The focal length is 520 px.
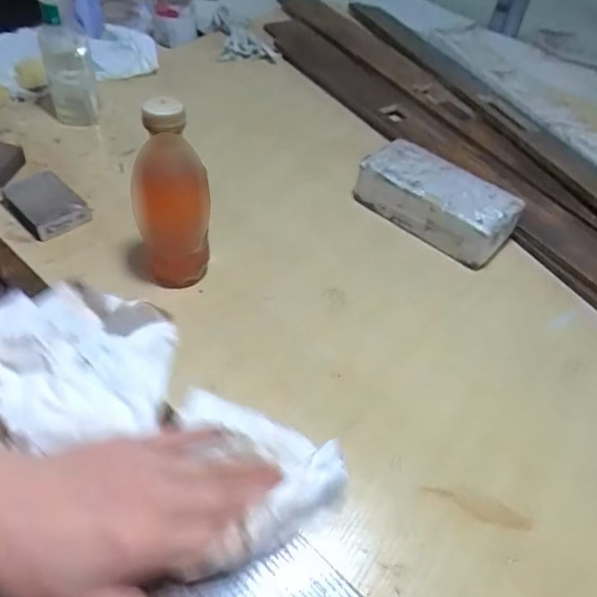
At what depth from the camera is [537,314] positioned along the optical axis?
625mm

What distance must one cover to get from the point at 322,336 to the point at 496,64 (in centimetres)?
74.3

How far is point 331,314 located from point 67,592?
398 millimetres

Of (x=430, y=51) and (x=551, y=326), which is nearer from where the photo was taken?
(x=551, y=326)

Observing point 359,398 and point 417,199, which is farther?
point 417,199

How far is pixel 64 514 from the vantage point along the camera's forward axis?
0.250m

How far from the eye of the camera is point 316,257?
25.36 inches

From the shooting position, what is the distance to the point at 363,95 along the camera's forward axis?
3.278 feet

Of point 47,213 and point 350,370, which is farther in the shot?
point 47,213

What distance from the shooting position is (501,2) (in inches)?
46.38

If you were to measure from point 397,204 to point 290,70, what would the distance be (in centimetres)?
44.8

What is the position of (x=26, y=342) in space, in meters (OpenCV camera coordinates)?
(-0.176, 0.028, 0.336)

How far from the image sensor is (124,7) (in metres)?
1.092

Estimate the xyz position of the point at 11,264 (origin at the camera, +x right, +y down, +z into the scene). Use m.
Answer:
(-0.234, -0.028, 0.424)

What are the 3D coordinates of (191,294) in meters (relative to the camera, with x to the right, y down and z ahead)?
(-0.125, -0.005, 0.605)

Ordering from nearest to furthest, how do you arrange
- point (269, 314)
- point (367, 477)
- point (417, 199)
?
point (367, 477) → point (269, 314) → point (417, 199)

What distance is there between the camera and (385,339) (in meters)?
0.575

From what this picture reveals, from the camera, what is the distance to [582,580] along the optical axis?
427mm

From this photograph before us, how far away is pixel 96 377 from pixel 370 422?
27.5cm

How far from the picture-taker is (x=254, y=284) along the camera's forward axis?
611mm

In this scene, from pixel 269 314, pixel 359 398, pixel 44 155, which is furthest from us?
pixel 44 155

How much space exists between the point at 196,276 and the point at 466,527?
1.232 feet

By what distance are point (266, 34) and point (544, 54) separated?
597 mm
